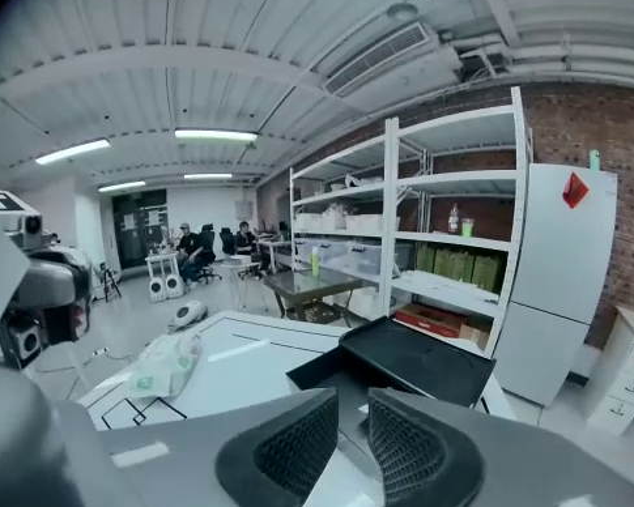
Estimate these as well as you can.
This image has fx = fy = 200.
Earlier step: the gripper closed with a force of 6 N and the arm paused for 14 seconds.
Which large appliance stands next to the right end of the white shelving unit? Refrigerator
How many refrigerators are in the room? One
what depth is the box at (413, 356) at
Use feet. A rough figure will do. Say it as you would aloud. one foot
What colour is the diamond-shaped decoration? Red
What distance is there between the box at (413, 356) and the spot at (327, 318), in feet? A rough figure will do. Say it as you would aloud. five feet
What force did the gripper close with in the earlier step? The gripper closed with a force of 6 N.
